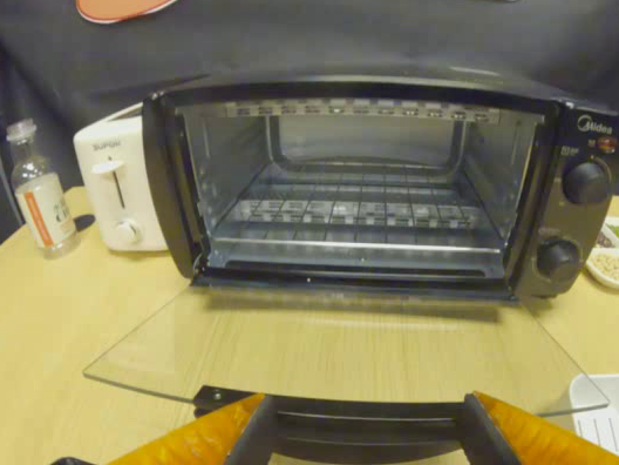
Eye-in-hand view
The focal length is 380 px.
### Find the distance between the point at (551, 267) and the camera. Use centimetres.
Measured from the camera, the point at (551, 267) is 23.8 cm away.

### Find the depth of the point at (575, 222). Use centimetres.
In this image, the depth of the point at (575, 222) is roughly 22.3 cm.

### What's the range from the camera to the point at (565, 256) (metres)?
In camera coordinates, the point at (565, 256) has a depth of 0.230 m.

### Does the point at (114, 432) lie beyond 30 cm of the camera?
No

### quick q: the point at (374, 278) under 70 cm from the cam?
Yes

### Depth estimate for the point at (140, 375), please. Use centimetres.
The camera sees the point at (140, 375) at a depth of 24.1 cm.

